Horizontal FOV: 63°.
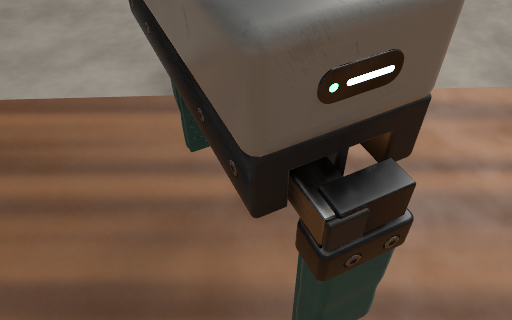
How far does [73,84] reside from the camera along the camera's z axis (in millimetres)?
1589

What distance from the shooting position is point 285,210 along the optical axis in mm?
259

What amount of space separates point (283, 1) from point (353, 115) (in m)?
0.028

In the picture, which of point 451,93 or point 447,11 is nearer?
point 447,11

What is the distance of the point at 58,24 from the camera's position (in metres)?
1.903

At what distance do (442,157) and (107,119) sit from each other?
9.61 inches

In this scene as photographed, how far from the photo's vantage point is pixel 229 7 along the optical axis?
0.227 feet

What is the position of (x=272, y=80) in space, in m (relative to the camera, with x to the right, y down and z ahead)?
(0.003, -0.013, 0.070)

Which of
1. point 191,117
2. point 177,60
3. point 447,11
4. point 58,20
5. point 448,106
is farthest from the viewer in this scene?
point 58,20

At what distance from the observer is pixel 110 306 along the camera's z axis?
21.8cm

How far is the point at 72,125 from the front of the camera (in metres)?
0.316

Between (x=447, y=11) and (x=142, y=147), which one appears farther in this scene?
(x=142, y=147)

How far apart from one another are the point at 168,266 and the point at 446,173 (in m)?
0.186

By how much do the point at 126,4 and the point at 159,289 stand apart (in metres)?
2.058

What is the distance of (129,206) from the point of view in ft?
0.862

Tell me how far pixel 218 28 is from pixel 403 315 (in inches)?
7.56

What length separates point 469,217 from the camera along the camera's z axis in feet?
0.831

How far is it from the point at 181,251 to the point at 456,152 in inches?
7.73

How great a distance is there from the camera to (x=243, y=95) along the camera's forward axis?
72 mm

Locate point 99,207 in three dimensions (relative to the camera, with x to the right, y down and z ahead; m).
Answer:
(-0.098, 0.030, 0.262)

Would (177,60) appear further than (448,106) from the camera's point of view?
No

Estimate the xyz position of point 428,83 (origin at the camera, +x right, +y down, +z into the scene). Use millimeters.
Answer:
(37, -16, 91)

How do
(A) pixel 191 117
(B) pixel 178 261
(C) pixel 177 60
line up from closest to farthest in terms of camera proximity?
(C) pixel 177 60 < (A) pixel 191 117 < (B) pixel 178 261
